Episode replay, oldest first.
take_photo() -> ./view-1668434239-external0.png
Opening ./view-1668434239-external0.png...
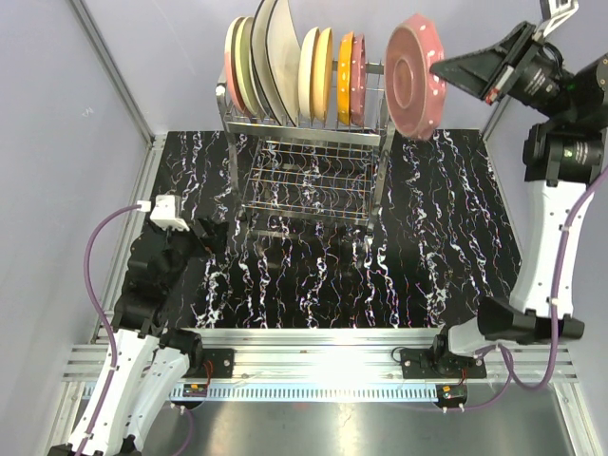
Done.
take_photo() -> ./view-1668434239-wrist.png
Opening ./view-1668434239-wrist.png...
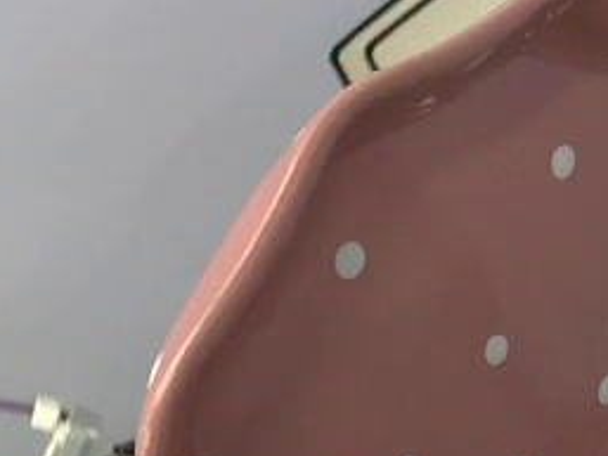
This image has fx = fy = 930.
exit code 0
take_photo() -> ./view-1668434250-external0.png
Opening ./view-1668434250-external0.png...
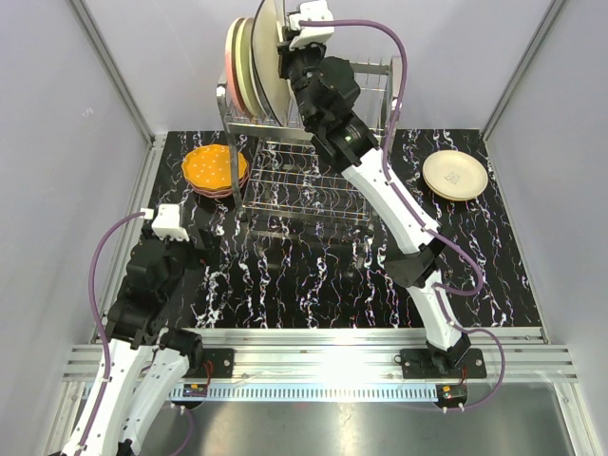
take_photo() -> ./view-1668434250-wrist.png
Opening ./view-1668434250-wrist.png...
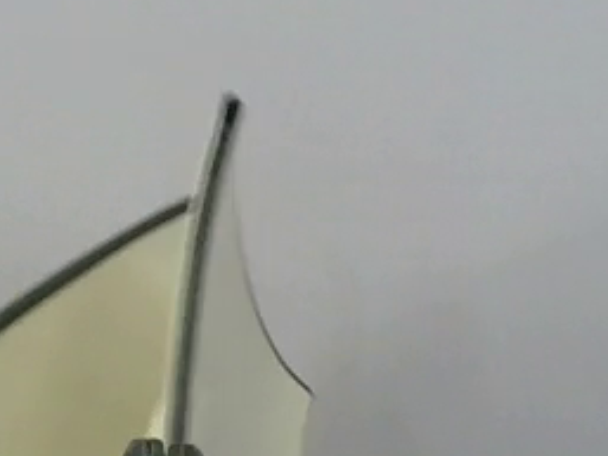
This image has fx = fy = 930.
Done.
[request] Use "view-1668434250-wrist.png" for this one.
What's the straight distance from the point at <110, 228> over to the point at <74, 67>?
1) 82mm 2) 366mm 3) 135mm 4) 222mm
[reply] 1)
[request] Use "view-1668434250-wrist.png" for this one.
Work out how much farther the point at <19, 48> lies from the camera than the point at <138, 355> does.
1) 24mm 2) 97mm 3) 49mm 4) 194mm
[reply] 4)
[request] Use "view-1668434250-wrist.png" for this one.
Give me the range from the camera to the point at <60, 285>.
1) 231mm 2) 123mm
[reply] 1)
